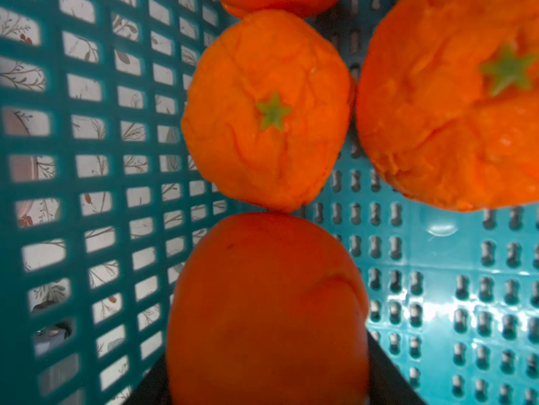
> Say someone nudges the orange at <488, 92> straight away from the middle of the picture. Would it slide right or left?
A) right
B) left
A) right
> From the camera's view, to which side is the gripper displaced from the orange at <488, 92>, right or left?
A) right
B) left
B) left
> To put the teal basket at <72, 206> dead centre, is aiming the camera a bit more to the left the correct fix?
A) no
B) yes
B) yes
